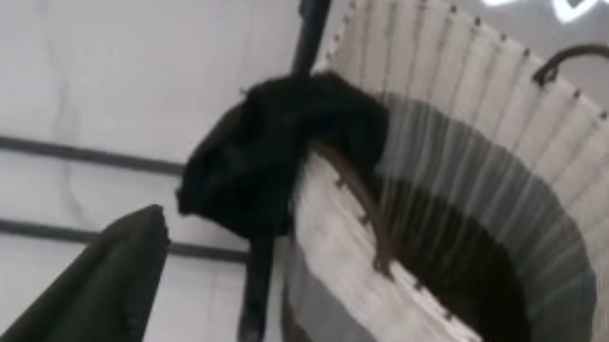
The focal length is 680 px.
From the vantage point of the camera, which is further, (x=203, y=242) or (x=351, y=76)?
(x=203, y=242)

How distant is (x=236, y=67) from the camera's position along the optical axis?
4.192 feet

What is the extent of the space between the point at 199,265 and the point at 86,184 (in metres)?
0.216

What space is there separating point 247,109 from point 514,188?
1.417 ft

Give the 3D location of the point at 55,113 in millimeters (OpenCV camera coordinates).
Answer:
(-397, -90, 1144)

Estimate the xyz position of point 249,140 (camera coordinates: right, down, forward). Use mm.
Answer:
(-47, -26, 617)

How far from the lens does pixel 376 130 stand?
2.165 ft

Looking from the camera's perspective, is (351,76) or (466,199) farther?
(466,199)

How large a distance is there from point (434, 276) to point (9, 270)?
2.029 feet

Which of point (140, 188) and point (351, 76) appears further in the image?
point (140, 188)

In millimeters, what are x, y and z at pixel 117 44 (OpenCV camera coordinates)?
(-323, -219, 1251)

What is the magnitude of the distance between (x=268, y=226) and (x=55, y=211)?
44.4 centimetres

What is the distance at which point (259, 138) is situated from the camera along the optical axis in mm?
600

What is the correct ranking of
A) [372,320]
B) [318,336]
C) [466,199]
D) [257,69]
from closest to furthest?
1. [372,320]
2. [318,336]
3. [466,199]
4. [257,69]

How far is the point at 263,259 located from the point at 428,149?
0.299 metres

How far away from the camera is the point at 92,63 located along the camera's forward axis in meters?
1.216

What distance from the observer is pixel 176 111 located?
119.5 centimetres

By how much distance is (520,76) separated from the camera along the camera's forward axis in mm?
780

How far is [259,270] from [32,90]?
48.5 cm

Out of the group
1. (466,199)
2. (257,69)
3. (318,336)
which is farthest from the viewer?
(257,69)

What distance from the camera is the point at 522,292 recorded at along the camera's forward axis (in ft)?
2.975

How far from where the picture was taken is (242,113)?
24.54 inches

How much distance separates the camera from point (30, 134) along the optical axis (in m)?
1.112
